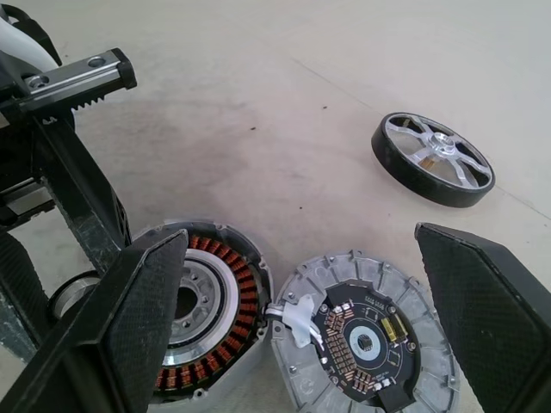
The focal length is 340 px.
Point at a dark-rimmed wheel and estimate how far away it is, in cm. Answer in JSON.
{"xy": [431, 159], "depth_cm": 22.9}
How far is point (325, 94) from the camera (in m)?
0.291
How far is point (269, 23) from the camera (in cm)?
36.2
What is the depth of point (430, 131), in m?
0.243
